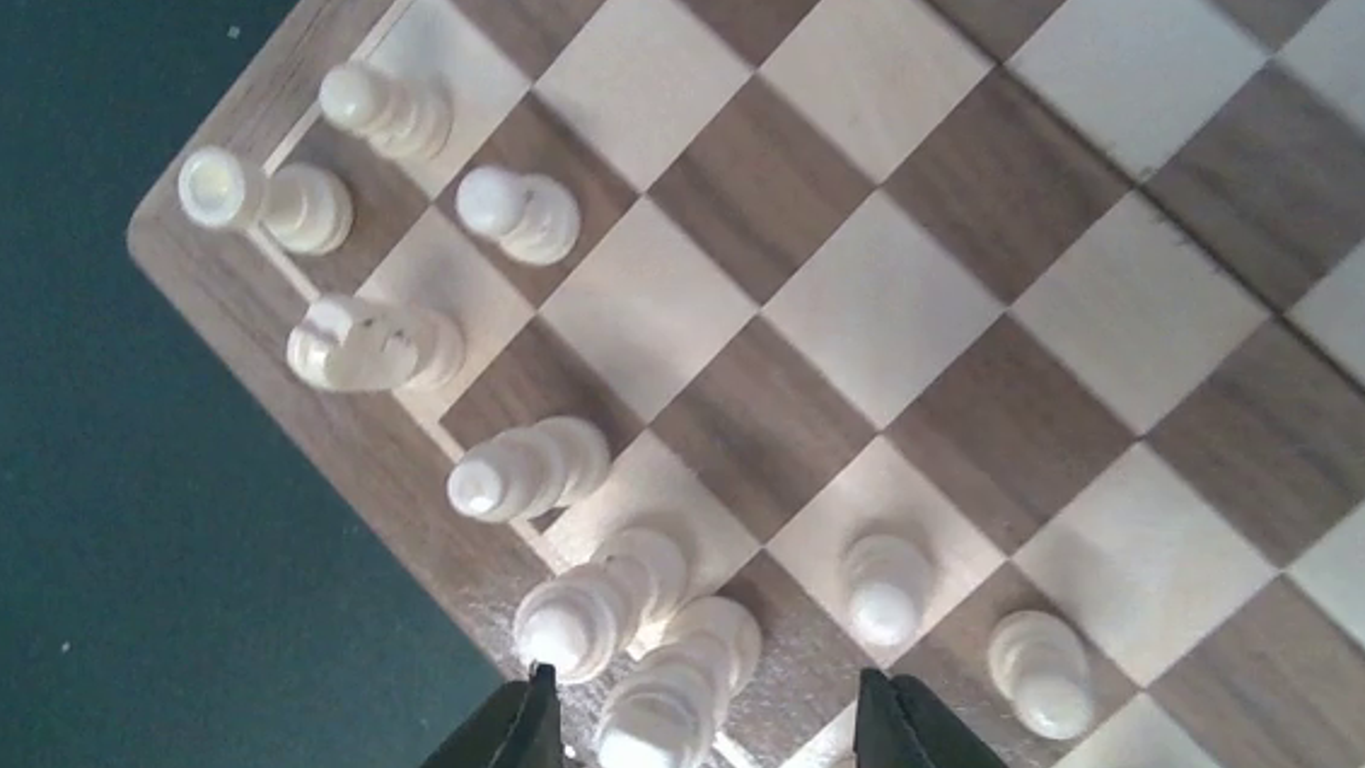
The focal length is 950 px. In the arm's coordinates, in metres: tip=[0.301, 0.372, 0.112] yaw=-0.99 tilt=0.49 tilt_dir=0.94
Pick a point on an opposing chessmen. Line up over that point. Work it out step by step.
Opposing chessmen: at (300, 206)
Where the gripper would land: (787, 584)
Error right in the picture ≈ -0.088 m
Error up in the picture ≈ 0.070 m
Picture right, in the arm's axes = (cos(yaw), sin(yaw)) = (cos(-0.99), sin(-0.99)) = (0.549, -0.836)
Picture up, in the arm's axes = (-sin(yaw), cos(yaw)) = (0.836, 0.549)
Move = error right × picture right + error up × picture up = -0.088 × (0.549, -0.836) + 0.070 × (0.836, 0.549) = (0.010, 0.112) m
Target = tip + move = (0.301, 0.372) + (0.010, 0.112) = (0.311, 0.484) m
Length of the move = √(0.010² + 0.112²) = 0.112 m
Lined up already (within 0.02 m)? 0.112 ≥ 0.02, so no
